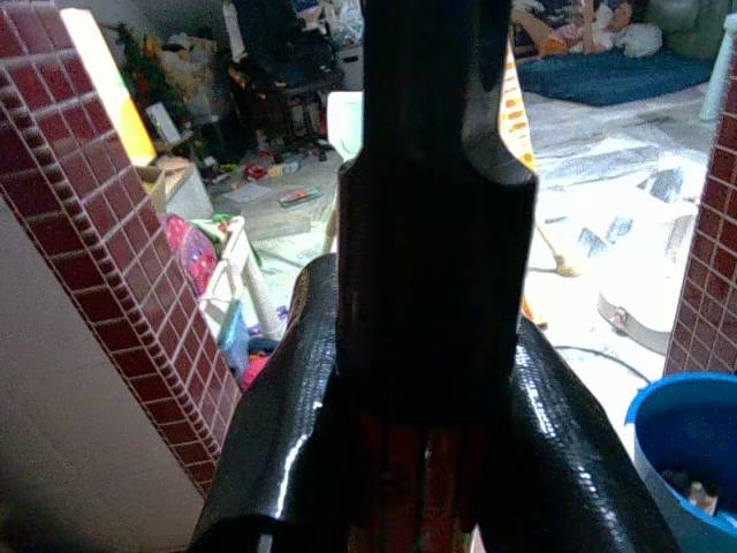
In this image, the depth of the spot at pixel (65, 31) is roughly 55 cm.
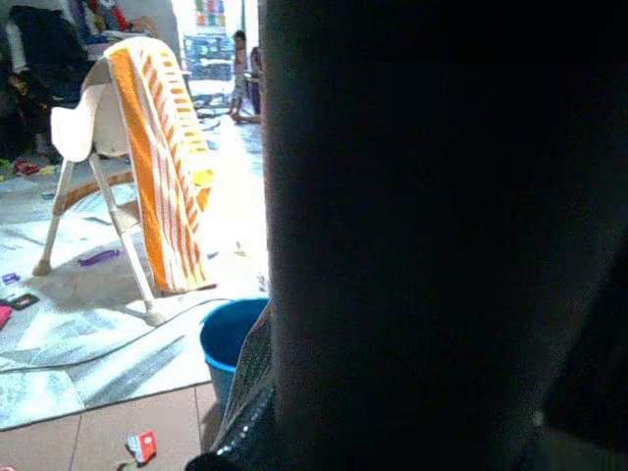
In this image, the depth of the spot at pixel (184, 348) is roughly 120 cm.
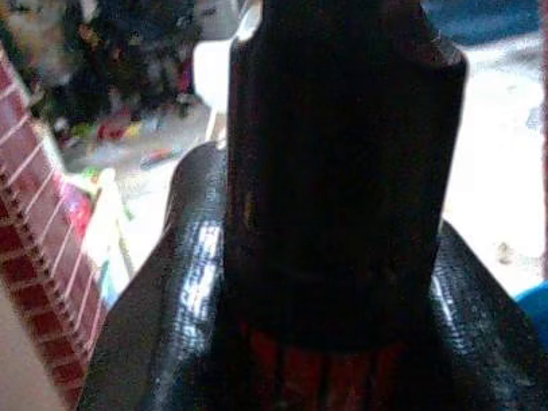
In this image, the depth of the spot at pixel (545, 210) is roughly 104 cm.
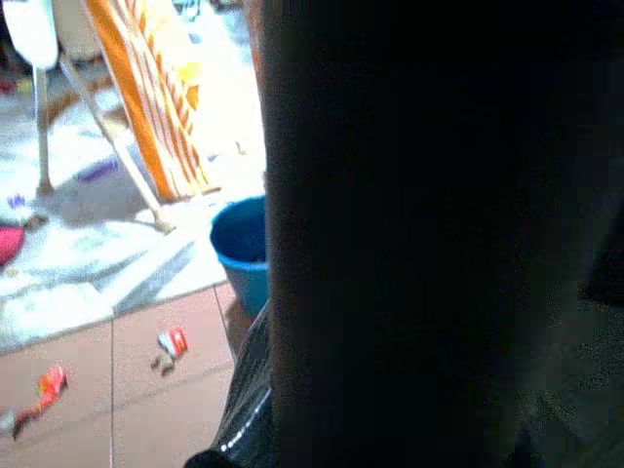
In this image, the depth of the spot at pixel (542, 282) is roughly 6 cm.
